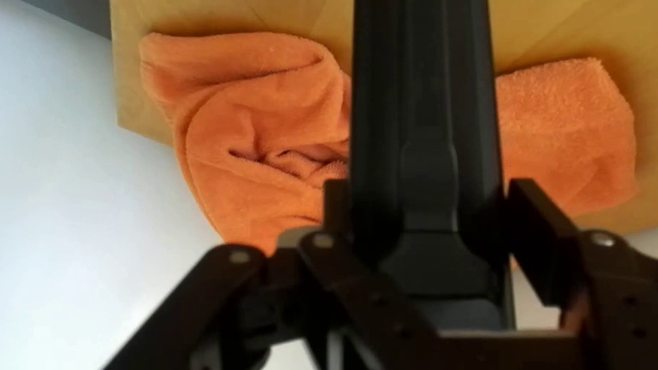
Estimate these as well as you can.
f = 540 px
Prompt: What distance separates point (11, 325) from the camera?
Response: 0.572 m.

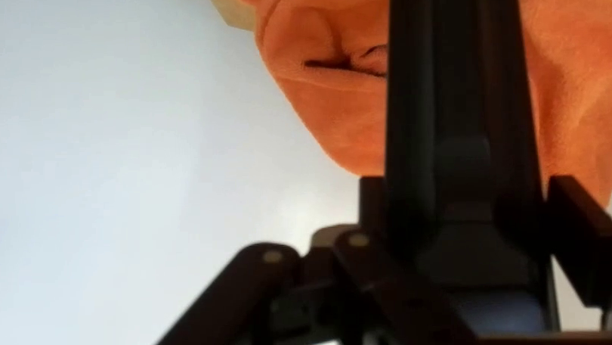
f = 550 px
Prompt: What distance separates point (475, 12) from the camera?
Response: 0.157 m.

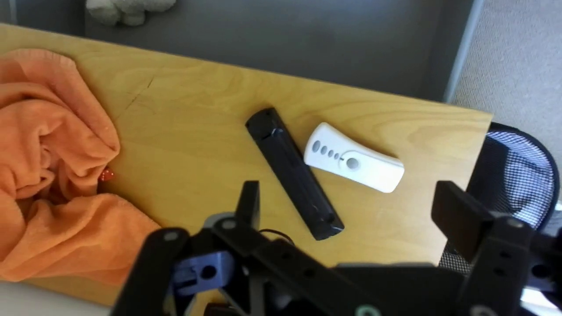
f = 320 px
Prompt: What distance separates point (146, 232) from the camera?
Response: 0.521 m.

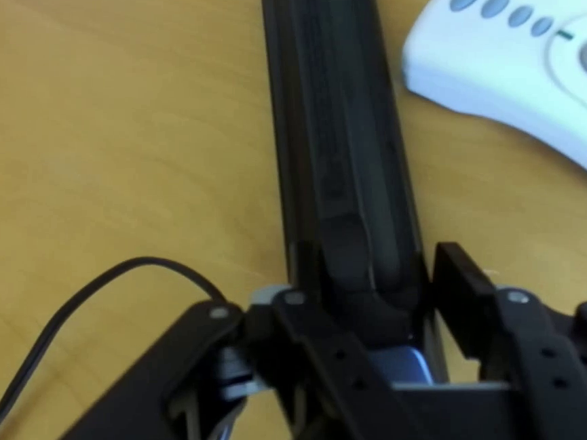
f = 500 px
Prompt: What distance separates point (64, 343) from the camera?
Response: 0.197 m.

